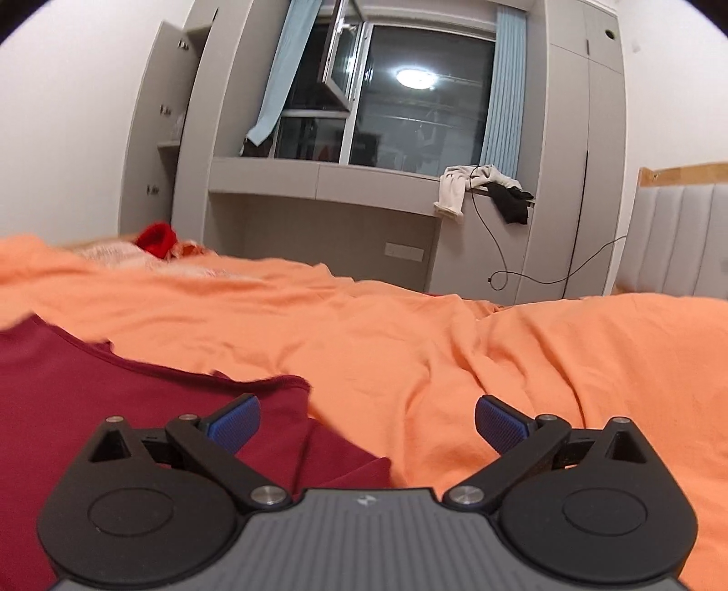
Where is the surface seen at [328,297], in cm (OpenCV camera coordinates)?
(-7.0, -3.4, 60.1)

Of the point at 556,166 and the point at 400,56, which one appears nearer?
the point at 556,166

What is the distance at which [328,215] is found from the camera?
2.20 meters

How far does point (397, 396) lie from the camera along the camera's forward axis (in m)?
0.30

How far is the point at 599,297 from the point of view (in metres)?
0.43

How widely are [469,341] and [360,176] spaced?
1454mm

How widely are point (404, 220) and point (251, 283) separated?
1.72 metres

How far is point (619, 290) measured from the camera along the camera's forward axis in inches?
41.77

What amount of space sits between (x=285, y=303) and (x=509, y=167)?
1.91 meters

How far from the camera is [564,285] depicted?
5.186 ft

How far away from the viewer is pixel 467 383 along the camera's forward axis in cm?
31.2

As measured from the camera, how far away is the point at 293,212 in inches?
87.28

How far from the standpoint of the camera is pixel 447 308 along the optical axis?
513 mm

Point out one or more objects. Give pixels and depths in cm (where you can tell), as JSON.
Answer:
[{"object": "hanging cable", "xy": [500, 272]}, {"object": "orange bedsheet", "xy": [500, 345], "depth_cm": 41.0}, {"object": "padded headboard", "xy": [682, 236]}]

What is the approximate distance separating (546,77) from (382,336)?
184.6cm

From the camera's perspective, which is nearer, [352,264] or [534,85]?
[534,85]

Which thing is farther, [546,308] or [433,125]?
[433,125]

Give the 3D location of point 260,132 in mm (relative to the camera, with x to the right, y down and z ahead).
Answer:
(-667, -1145, 1811)
